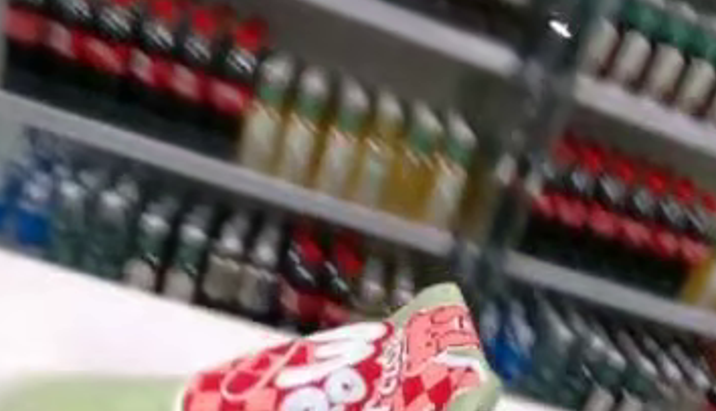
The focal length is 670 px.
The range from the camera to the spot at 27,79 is 127 centimeters.
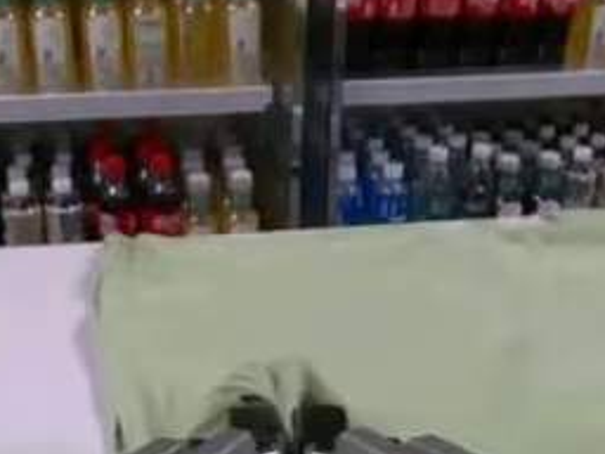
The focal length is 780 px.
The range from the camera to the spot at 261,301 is 46 centimeters.
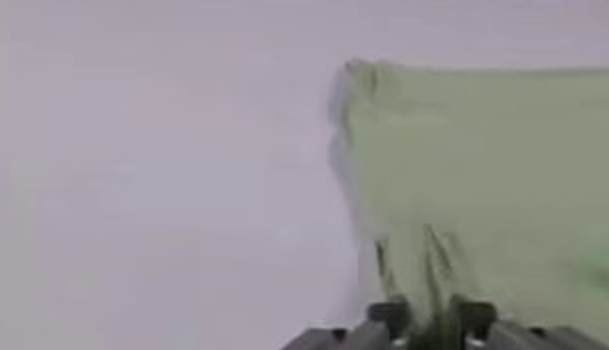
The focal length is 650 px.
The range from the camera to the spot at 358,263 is 34 centimeters.
